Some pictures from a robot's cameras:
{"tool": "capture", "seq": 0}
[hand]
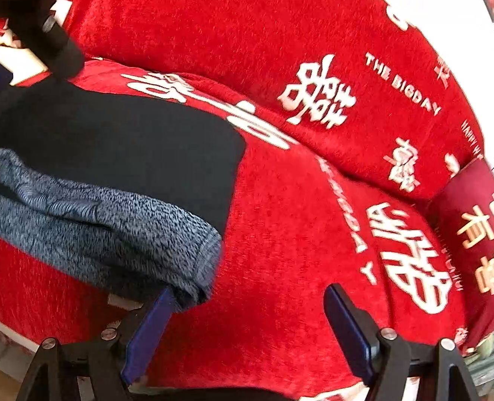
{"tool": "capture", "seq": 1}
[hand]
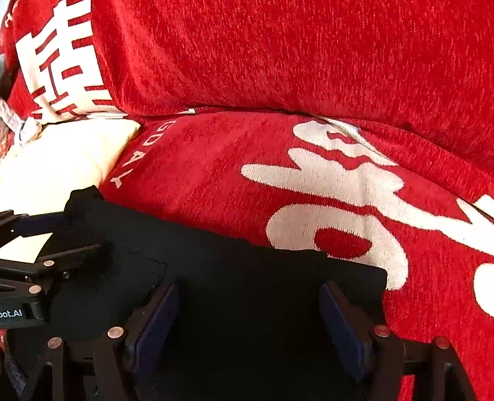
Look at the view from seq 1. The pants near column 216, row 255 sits fourteen centimetres from the camera.
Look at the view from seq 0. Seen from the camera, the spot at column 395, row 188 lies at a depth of fifty-eight centimetres.
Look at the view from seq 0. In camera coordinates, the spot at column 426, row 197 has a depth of sixty-three centimetres.
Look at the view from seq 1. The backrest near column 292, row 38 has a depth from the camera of eighteen centimetres.
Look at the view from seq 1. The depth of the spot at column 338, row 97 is twenty-one centimetres.
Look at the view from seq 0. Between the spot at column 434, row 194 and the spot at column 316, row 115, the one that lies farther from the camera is the spot at column 434, row 194.
